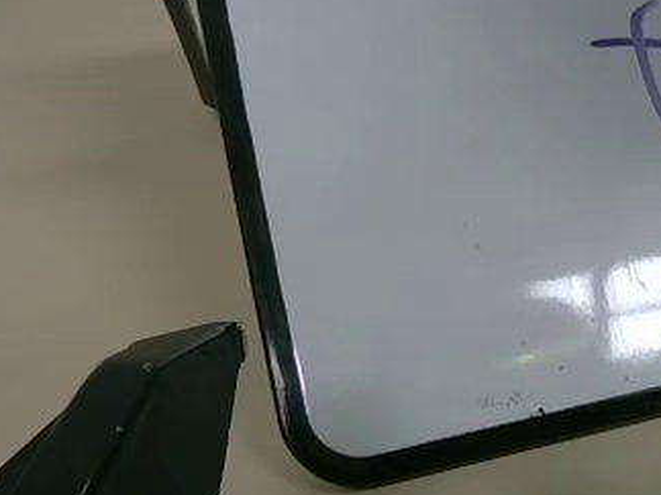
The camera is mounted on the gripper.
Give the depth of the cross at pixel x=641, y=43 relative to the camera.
It's about 17 cm away.

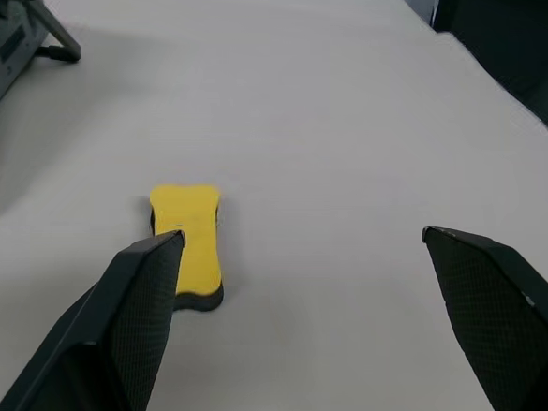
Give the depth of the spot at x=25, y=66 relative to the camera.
It's about 24 cm away.

